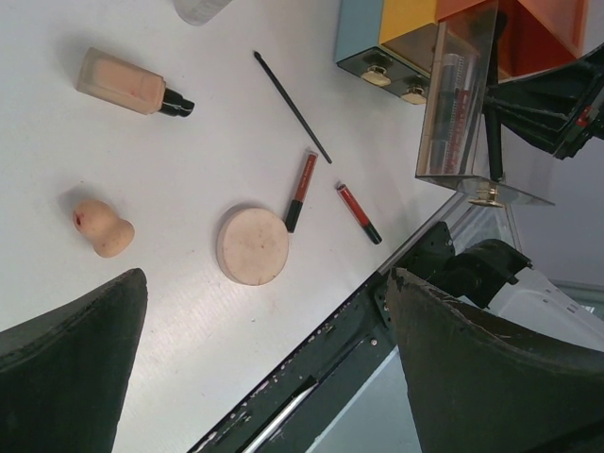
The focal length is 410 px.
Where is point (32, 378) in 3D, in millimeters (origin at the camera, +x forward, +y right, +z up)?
(73, -52, -29)

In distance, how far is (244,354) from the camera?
0.459 m

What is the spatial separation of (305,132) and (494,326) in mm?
434

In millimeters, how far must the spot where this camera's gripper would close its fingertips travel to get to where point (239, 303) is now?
316

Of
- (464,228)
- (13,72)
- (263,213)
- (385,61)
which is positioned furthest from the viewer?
(464,228)

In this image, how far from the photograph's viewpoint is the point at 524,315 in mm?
490

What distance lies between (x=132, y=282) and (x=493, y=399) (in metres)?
0.105

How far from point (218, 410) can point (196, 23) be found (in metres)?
0.412

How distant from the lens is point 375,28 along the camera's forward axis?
470mm

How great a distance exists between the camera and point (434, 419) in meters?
0.108

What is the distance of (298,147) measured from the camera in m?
0.496

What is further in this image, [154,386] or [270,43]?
[270,43]

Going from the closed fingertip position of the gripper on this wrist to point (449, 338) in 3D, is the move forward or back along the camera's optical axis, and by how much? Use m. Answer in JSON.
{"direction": "back", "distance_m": 0.049}

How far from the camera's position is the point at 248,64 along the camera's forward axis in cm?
44.9

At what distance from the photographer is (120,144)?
36.5 cm

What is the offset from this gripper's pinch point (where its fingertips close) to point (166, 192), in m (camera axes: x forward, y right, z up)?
(0.246, -0.122, 0.052)

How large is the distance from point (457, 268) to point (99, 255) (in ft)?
1.389

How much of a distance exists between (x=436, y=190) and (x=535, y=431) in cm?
64.2

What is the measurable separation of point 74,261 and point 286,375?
28.1cm

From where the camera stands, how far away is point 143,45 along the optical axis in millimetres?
376

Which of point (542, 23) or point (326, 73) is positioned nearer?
point (542, 23)

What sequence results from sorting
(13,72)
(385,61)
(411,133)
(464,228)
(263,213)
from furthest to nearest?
(464,228)
(411,133)
(385,61)
(263,213)
(13,72)

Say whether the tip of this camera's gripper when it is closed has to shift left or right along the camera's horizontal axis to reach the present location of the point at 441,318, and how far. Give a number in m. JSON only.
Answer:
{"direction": "right", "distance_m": 0.048}

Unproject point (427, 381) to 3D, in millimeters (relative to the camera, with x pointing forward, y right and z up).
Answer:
(113, 34, -42)

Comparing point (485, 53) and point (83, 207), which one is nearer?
point (83, 207)

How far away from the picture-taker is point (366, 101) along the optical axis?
567mm

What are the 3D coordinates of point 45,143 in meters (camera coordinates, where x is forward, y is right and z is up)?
(0.326, -0.218, 0.070)
